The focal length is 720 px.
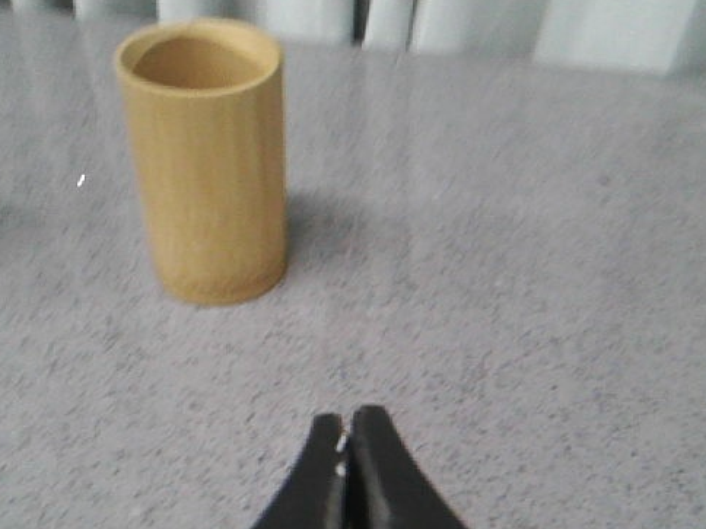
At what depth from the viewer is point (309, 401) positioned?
353 millimetres

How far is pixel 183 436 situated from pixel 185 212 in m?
0.108

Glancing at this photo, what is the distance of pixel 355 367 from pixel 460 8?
1.355 ft

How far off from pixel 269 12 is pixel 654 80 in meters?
0.358

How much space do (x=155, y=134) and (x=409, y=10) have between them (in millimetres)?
403

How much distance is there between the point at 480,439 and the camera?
341 millimetres

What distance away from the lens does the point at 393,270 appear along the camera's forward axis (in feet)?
1.424

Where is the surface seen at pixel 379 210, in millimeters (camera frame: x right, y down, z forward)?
(18, -36, 480)

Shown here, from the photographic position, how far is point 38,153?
513mm

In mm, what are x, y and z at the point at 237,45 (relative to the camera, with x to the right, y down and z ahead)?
(-59, -112, 367)

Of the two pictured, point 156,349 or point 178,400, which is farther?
point 156,349

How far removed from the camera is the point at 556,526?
30.8 centimetres

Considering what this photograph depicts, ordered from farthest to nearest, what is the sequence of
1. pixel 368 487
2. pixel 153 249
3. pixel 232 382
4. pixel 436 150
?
pixel 436 150 > pixel 153 249 > pixel 232 382 > pixel 368 487

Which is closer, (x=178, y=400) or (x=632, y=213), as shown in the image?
(x=178, y=400)

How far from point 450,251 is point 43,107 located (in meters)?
0.344

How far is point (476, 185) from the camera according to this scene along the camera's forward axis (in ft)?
1.669

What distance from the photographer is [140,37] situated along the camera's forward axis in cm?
36.1

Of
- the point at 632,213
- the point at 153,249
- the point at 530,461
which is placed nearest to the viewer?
the point at 530,461

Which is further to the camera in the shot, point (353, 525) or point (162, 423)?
point (162, 423)

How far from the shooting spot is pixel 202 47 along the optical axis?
0.376m

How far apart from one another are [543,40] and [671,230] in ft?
0.960

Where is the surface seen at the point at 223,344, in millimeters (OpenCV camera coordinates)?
(-68, 42, 379)

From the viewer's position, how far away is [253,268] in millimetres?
395
